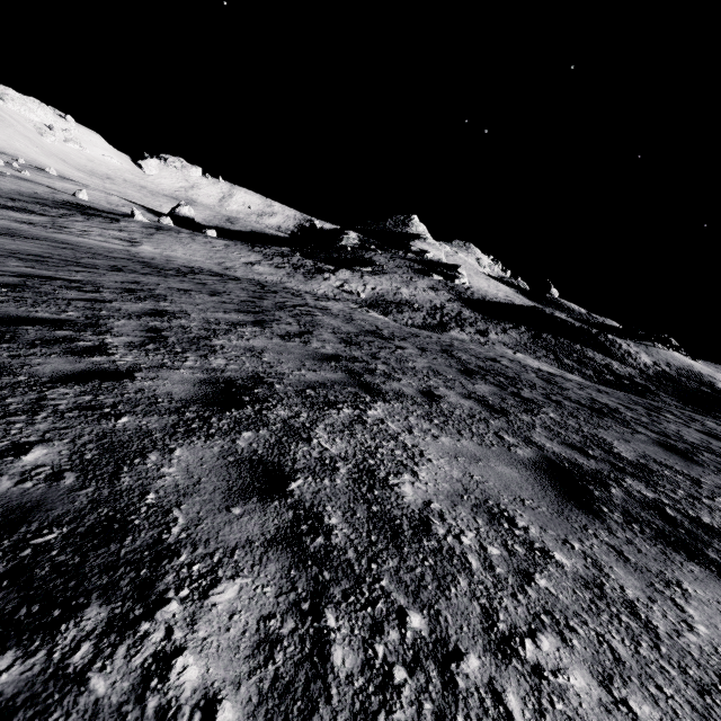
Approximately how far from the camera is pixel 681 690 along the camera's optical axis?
1.26 meters

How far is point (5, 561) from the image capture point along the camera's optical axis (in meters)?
1.06

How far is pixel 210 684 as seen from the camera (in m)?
0.86

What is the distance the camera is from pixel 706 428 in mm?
9820

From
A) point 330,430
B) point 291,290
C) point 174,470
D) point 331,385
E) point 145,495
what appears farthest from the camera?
point 291,290

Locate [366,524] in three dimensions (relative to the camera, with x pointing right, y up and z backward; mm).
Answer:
(29, -778, -1711)

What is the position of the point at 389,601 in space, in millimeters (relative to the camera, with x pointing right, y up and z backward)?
(102, -855, -1282)

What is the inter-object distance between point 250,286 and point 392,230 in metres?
66.5

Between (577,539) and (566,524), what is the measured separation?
17cm

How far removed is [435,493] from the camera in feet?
7.39

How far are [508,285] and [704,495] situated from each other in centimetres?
8260

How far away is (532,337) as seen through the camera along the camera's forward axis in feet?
96.8

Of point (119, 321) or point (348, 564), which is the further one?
point (119, 321)

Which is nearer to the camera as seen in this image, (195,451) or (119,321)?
(195,451)

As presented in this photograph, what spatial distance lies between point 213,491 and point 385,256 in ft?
195

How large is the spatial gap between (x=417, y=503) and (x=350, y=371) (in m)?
3.82

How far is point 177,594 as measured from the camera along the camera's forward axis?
1.08 meters

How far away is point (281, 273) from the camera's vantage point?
2970 cm

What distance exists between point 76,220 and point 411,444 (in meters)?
32.6

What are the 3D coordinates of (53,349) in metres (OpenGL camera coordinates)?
(-2.89, 0.10, -3.39)

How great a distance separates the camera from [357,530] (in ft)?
5.40

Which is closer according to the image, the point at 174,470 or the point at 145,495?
the point at 145,495

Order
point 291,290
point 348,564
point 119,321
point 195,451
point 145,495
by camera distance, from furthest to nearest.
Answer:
point 291,290 > point 119,321 > point 195,451 > point 145,495 > point 348,564
